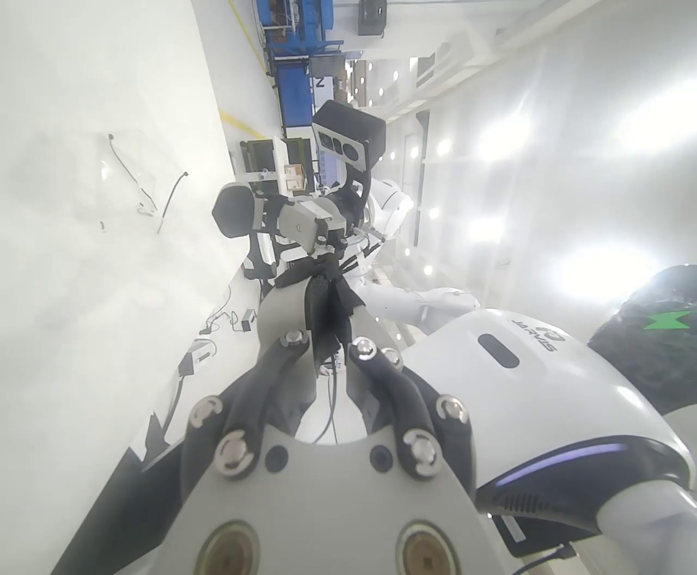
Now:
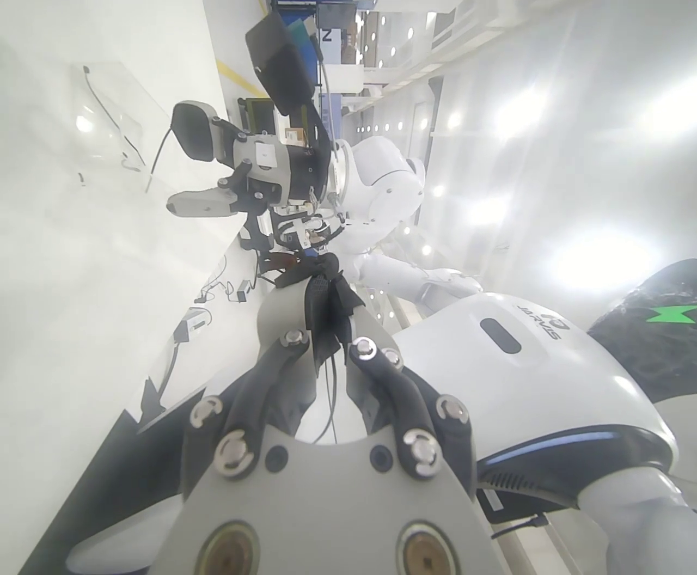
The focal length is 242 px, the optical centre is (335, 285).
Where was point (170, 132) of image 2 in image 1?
[180, 180]
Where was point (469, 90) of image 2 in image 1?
[454, 120]
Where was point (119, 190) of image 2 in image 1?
[134, 233]
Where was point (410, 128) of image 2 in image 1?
[402, 157]
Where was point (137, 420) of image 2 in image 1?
[141, 458]
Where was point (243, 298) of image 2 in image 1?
[247, 327]
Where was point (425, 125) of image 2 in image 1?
[416, 154]
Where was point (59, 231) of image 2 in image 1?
[82, 273]
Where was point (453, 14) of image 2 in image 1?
[433, 58]
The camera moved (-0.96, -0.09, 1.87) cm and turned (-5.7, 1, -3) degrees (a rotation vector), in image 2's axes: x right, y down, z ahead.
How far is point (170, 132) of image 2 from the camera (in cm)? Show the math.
Match in image 1: (180, 180)
Lens distortion: small
With the camera's turn undone = (180, 180) rotated by (5.7, -1, 3) degrees = (172, 140)
Parallax in y = 140 - 132 = 8 px, too small to triangulate
Depth by eye: about 37.5 cm
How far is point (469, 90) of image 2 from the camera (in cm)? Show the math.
Match in image 1: (454, 120)
Lens distortion: small
With the camera's turn undone = (454, 120) rotated by (5.7, -1, 3) degrees = (467, 91)
Parallax in x = 467 - 469 = -2 px, too small to triangulate
Depth by eye: about 422.6 cm
